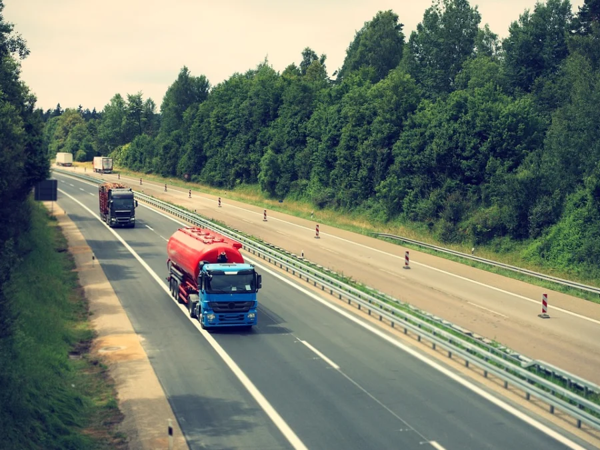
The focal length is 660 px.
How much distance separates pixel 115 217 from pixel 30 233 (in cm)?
1328

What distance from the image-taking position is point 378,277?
39.0m

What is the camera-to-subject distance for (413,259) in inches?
1813

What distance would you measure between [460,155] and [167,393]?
1718 inches

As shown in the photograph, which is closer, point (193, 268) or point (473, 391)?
point (473, 391)

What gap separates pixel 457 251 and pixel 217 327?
1125 inches

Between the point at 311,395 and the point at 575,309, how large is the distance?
1823cm

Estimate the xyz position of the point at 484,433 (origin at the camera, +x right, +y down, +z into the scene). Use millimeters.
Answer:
(4689, 5306, 16622)

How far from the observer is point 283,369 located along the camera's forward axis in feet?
72.9

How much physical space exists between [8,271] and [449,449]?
14.2m

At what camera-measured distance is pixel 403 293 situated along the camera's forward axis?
34800 mm

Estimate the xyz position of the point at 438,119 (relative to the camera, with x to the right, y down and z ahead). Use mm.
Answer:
(12858, -9848, 60790)

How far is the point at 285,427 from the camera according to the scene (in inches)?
681

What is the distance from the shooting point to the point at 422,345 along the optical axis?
25185mm

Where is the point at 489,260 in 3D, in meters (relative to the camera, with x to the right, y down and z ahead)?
(13.01, 2.43, 44.97)

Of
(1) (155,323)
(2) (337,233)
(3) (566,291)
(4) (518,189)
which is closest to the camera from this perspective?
(1) (155,323)

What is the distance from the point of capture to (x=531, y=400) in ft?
63.4

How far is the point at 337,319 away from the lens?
29.3 m

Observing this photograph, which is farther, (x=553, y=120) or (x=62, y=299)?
(x=553, y=120)

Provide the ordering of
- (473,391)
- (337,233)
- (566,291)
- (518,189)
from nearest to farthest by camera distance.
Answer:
(473,391), (566,291), (518,189), (337,233)

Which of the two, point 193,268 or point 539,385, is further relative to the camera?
point 193,268

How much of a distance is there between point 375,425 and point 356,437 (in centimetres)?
99

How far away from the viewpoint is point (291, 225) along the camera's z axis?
64332 millimetres
